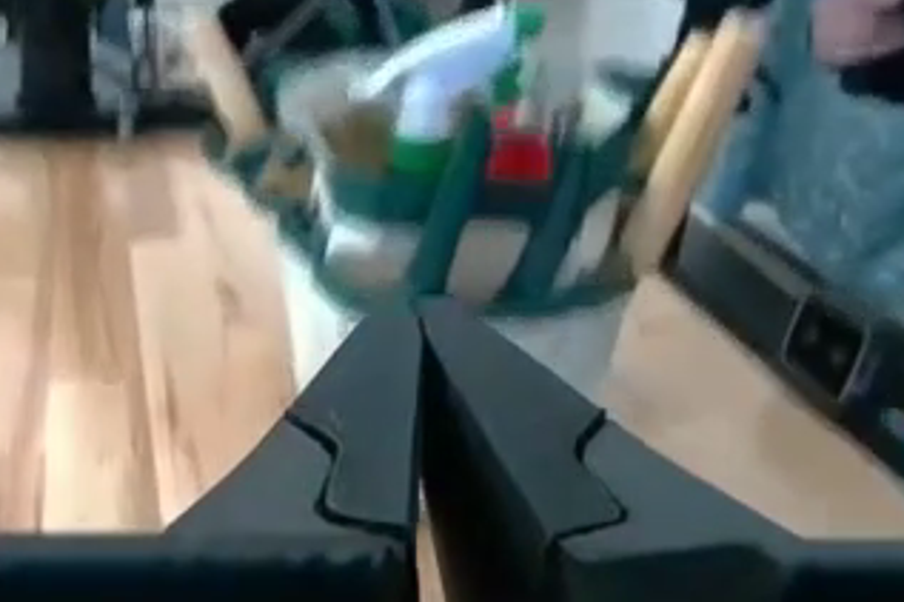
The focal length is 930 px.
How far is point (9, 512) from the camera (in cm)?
34.8
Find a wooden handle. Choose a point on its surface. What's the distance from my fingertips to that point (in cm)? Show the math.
Where the fingertips would meet: at (417, 361), depth: about 11.0 cm
Wooden handle: at (728, 67), depth: about 32.8 cm
Ahead = object depth - fingertip depth = 32.8 - 11.0 = 21.8 cm
Right of the fingertips: about 13.1 cm
Down from the fingertips: about -6.6 cm
Total distance = sqrt(ahead^2 + right^2 + down^2) = sqrt(21.8^2 + 13.1^2 + (-6.6)^2) = 26.3 cm
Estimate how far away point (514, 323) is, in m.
0.33
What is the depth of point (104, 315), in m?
0.48
